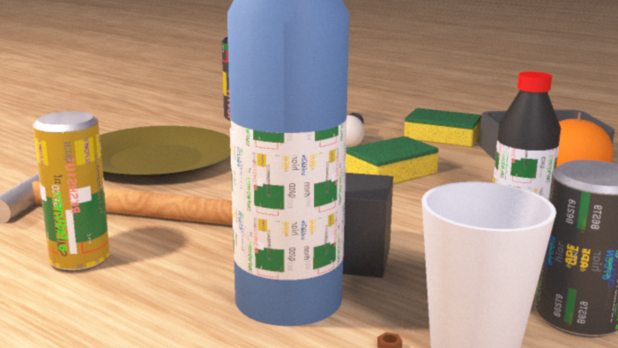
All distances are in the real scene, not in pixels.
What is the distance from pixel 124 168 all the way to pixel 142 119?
0.784 ft

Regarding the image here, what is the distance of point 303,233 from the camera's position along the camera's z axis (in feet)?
1.803

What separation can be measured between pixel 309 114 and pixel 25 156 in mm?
569

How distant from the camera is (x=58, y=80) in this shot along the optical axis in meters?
1.372

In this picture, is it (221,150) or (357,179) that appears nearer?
(357,179)

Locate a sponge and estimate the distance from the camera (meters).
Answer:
(443, 127), 1.014 meters

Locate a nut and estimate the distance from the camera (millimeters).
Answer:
(390, 344), 537 millimeters

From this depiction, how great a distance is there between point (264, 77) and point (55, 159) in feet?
0.707

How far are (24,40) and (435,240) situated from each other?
1543 millimetres

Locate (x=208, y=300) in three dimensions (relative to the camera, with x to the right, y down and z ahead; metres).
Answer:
(-0.082, 0.104, 0.610)

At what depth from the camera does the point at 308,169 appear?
0.534 metres

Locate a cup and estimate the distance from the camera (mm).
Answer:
(482,270), 479 mm

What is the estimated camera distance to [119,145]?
97.6cm

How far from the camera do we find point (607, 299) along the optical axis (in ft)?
1.796

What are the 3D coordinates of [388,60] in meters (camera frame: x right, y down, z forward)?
(0.169, -0.242, 1.583)

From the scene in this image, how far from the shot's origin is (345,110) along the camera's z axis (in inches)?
21.61

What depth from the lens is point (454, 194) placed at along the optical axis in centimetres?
54.4

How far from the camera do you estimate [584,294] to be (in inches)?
21.57

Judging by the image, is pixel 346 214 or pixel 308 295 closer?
pixel 308 295

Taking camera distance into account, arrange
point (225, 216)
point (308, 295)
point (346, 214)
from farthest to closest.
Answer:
point (225, 216) > point (346, 214) > point (308, 295)
